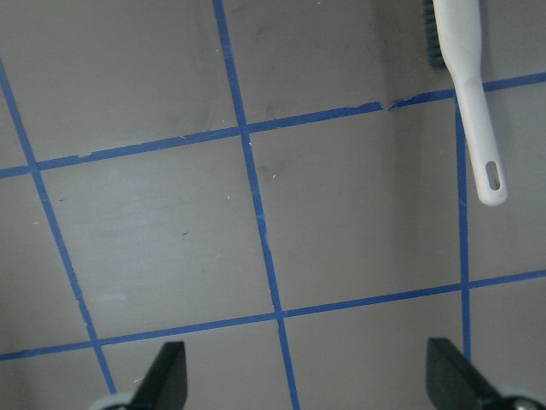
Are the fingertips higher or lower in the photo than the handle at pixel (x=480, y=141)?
lower
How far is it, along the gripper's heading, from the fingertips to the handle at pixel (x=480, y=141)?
0.219 m
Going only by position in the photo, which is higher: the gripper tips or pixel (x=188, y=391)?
the gripper tips
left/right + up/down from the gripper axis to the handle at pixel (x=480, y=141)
0.177 m right, then 0.096 m up
